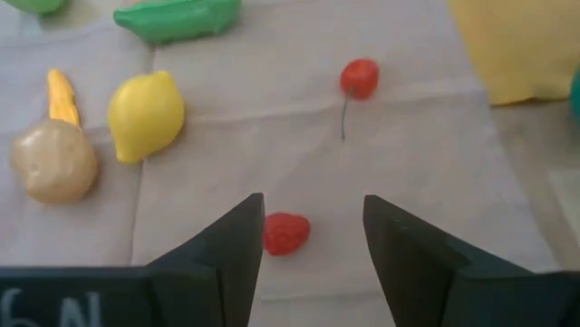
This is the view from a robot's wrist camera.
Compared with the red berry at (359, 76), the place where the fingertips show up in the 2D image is lower.
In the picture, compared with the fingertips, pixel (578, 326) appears lower.
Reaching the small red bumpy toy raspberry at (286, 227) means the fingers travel 0 inches to the left, 1 inch down and 2 inches forward.
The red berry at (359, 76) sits 4 inches from the gripper's fingertips.
